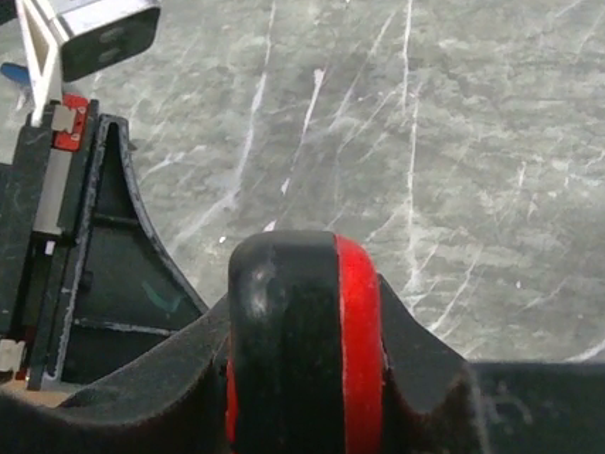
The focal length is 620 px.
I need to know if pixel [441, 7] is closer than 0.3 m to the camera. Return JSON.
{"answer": false}
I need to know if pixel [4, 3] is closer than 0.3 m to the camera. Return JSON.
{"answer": false}
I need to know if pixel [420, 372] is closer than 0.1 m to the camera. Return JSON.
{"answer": true}
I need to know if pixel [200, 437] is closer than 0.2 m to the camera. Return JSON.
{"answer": true}
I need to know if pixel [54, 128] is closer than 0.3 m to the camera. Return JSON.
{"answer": true}
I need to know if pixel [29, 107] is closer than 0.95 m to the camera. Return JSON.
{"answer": true}
